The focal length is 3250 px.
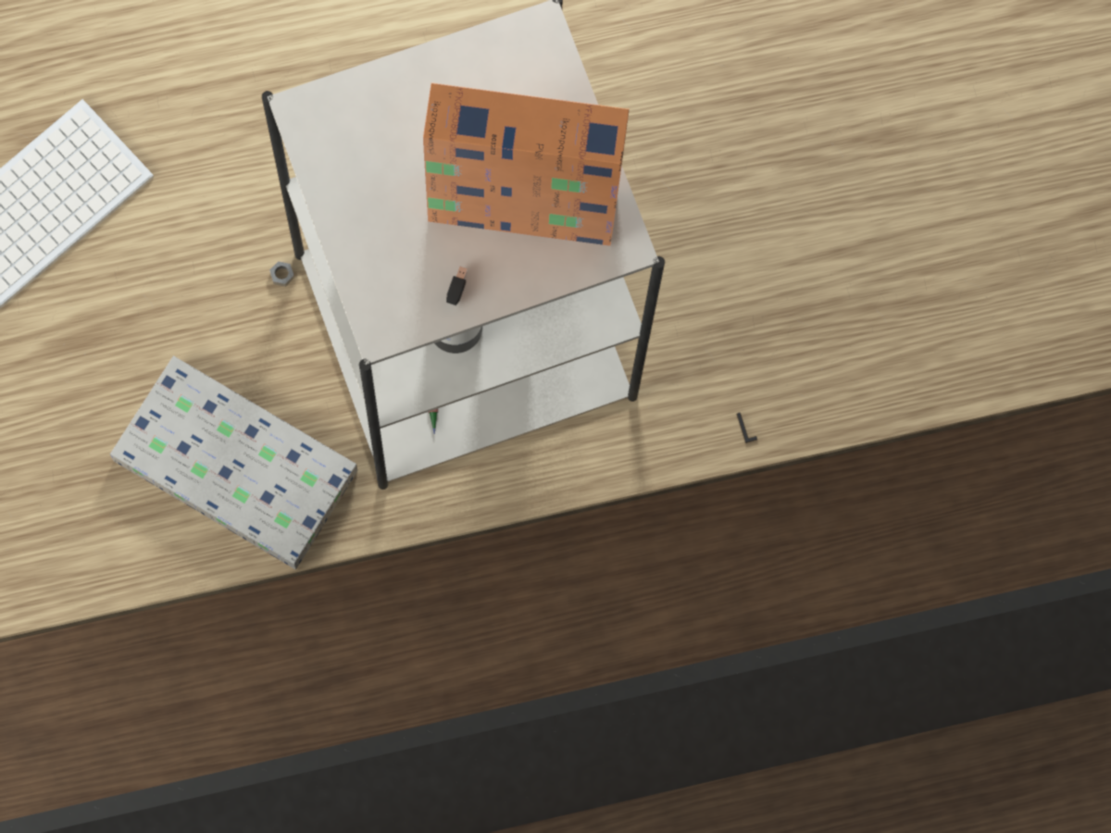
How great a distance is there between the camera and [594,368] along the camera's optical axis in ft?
12.726

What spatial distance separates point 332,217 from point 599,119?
384mm

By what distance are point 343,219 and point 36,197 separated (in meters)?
0.735

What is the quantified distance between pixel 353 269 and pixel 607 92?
2.530ft

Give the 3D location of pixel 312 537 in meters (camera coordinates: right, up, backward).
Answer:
(-0.284, -0.141, -3.809)

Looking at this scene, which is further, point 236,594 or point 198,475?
point 236,594

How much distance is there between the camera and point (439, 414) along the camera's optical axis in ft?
12.672

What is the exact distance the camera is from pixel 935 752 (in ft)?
14.442

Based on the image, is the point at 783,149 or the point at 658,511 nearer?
the point at 783,149

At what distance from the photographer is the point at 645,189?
3.941m

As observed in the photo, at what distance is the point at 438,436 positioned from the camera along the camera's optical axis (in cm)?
385.7

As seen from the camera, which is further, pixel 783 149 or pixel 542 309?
pixel 783 149

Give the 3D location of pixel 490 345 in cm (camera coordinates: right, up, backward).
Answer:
(-7.2, 7.8, -357.8)

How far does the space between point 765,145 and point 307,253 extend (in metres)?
0.570

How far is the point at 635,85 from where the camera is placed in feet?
13.025

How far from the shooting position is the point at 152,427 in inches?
150.45

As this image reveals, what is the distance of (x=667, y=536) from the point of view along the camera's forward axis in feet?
14.632

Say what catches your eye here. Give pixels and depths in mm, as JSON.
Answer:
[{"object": "plug", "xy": [456, 287], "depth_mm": 3273}]
